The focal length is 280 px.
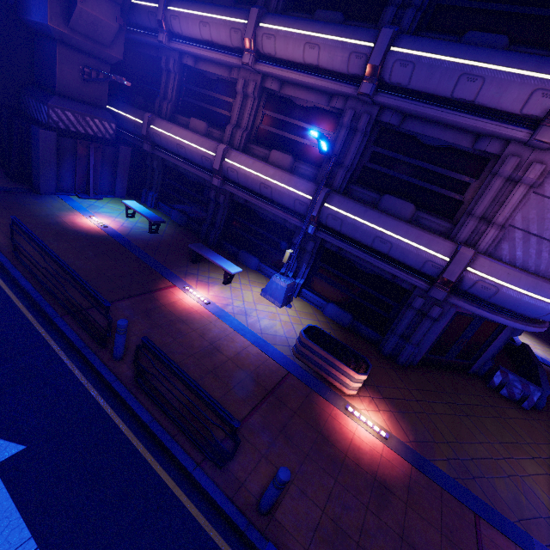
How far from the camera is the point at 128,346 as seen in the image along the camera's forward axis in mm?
6754

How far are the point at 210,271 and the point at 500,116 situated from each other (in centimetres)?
1052

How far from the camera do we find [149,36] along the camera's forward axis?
42.3 ft

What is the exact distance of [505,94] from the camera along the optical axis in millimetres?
6941

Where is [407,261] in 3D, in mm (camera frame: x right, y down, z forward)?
(4296, -431, 8898)

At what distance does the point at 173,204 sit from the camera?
1562 cm

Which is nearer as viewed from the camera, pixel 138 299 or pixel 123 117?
pixel 138 299

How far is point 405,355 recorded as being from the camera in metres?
10.0

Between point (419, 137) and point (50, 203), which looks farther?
point (50, 203)

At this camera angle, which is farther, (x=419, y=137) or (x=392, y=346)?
(x=392, y=346)

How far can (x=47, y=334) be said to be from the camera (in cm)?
650

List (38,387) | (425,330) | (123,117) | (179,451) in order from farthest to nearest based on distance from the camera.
(123,117) > (425,330) > (38,387) > (179,451)

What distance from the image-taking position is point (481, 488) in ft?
21.7

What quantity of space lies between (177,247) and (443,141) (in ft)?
35.7

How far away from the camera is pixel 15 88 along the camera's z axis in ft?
42.4

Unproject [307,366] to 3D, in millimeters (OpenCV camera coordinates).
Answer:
(980, 2782, 8359)

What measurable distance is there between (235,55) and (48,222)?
32.1ft

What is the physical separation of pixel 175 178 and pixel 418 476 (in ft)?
52.2

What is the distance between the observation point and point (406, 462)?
6.55 m

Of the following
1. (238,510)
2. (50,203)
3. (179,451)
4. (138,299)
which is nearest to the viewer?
(238,510)

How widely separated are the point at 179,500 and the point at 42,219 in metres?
11.2

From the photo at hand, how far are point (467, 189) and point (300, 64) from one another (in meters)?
7.10

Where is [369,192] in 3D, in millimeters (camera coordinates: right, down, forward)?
(3395, -2961, 9922)
